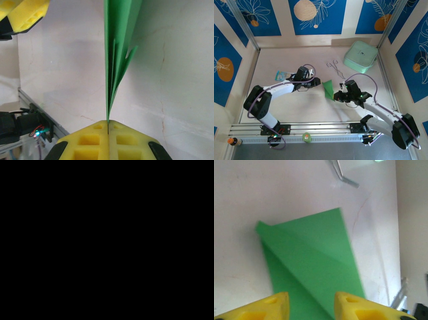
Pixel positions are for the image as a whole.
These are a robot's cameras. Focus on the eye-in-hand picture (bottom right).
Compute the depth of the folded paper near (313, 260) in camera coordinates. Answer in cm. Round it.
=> 17cm
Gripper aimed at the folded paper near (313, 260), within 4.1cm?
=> yes
